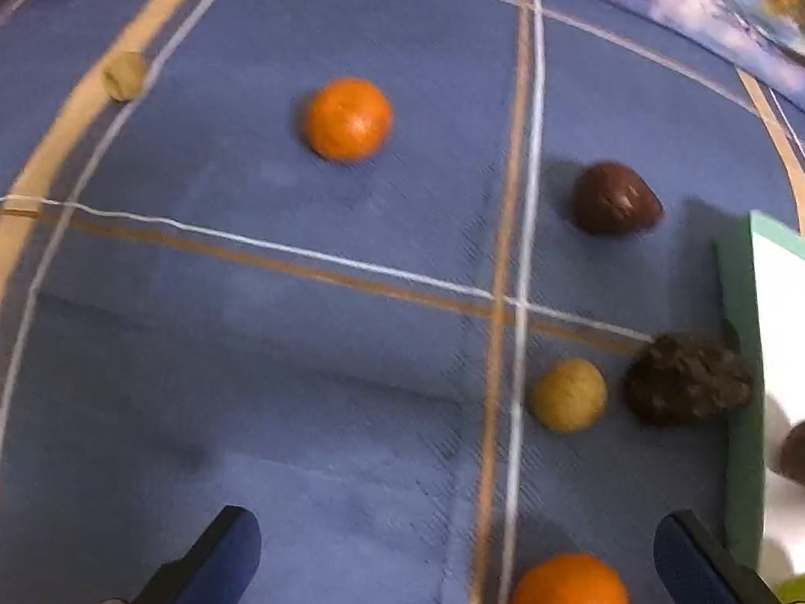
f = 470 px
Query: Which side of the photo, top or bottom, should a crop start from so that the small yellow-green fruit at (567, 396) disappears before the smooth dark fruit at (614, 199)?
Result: Bottom
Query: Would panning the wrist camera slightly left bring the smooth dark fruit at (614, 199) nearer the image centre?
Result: No
